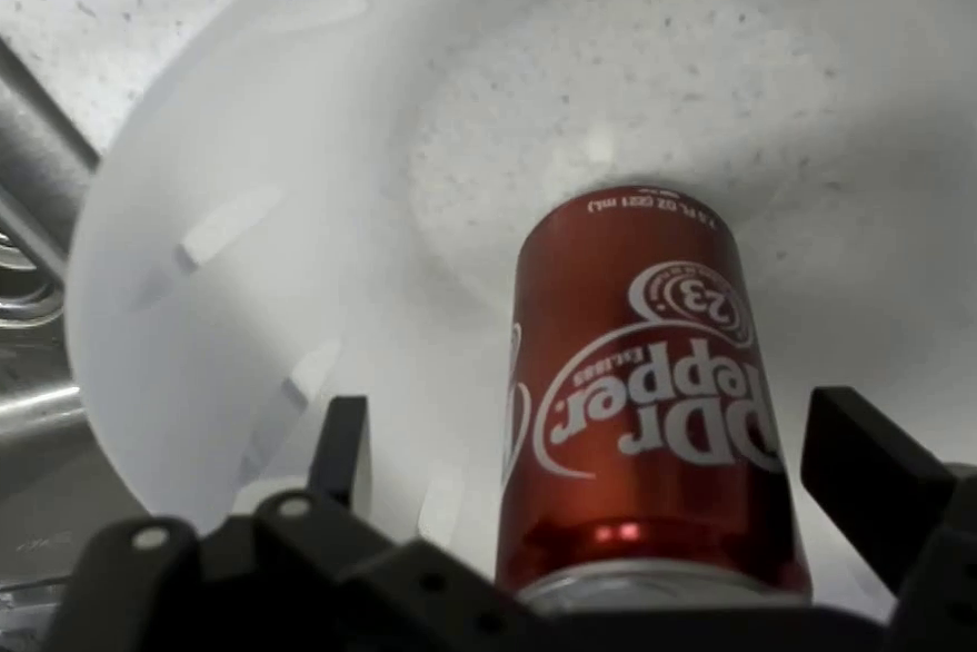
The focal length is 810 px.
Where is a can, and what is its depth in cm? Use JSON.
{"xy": [647, 504], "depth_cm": 13.3}
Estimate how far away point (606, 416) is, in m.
0.149
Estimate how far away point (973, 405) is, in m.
0.230
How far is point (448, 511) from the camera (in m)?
0.235
